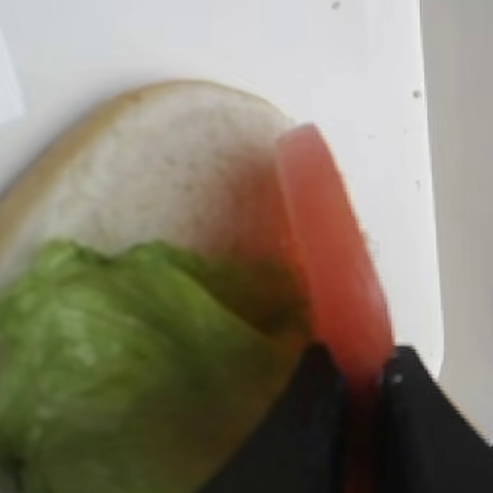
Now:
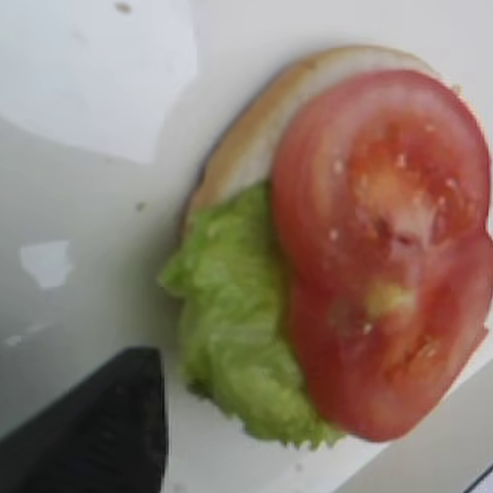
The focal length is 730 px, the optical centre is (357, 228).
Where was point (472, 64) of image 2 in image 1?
[330, 124]
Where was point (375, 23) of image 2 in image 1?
[218, 64]
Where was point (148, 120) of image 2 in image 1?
out of view
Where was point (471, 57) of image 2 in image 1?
[329, 116]
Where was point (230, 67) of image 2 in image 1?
[25, 96]
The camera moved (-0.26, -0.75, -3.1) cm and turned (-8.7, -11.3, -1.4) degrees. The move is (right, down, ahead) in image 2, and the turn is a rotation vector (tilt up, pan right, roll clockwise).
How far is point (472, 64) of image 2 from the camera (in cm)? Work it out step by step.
In image 1: (330, 124)
Lens distortion: small
With the camera's turn undone = (330, 124) rotated by (8.7, 11.3, 1.4) degrees = (481, 6)
Parallax in y = 6 − 64 = -58 px
Pixels from centre = 6 − 228 = -222 px
Depth = (focal length × move down − pixels from centre × move ahead) / parallax = (730 × (-0.75) − (-222) × (-3.1)) / (-58) = (-547.5 − 688.2) / (-58) = -1235.7 / (-58) = 21.3 cm
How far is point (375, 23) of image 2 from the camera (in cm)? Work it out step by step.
In image 1: (218, 64)
Lens distortion: small
With the camera's turn undone = (218, 64) rotated by (8.7, 11.3, 1.4) degrees = (366, -55)
Parallax in y = -55 − 23 = -78 px
Pixels from centre = -55 − 228 = -283 px
Depth = (focal length × move down − pixels from centre × move ahead) / parallax = (730 × (-0.75) − (-283) × (-3.1)) / (-78) = (-547.5 − 877.3) / (-78) = -1424.8 / (-78) = 18.3 cm
